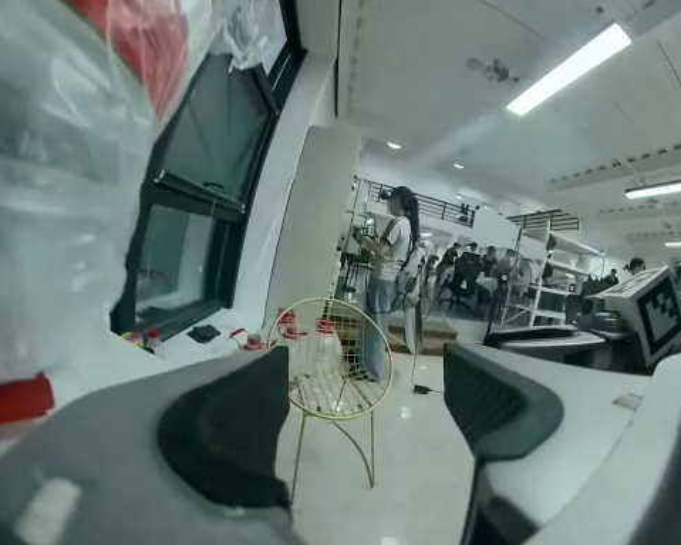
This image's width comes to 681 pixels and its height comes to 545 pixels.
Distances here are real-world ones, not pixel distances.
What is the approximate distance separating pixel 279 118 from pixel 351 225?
1190 mm

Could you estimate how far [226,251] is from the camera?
149.1 cm

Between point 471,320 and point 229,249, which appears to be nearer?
point 229,249

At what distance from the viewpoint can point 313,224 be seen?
152.0cm

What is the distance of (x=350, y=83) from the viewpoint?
1960 mm

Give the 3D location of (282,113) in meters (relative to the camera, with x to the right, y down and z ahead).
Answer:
(-0.486, -1.225, 1.394)

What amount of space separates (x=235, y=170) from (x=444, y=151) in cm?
319.6

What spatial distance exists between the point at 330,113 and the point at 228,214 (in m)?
1.78

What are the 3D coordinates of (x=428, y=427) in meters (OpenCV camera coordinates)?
(0.544, 1.032, 1.200)

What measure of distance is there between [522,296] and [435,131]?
3008 mm

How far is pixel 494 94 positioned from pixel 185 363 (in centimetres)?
323.5

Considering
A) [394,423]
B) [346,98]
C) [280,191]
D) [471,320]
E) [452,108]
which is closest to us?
[394,423]

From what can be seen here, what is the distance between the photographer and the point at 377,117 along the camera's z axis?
2.54 m

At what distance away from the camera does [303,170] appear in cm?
146.7

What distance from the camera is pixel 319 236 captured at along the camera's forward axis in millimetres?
1535

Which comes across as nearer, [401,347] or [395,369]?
[395,369]

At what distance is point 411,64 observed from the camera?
1.46 meters

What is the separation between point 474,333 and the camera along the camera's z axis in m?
2.76

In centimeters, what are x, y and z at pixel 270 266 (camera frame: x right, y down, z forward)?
(-50.7, -3.6, 154.4)

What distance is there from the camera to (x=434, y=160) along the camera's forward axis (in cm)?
325.2

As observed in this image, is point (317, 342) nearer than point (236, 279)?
Yes

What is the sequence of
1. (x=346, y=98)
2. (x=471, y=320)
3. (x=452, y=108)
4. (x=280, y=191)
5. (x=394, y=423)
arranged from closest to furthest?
(x=394, y=423) → (x=280, y=191) → (x=452, y=108) → (x=346, y=98) → (x=471, y=320)

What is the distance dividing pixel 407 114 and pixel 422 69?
0.82 meters
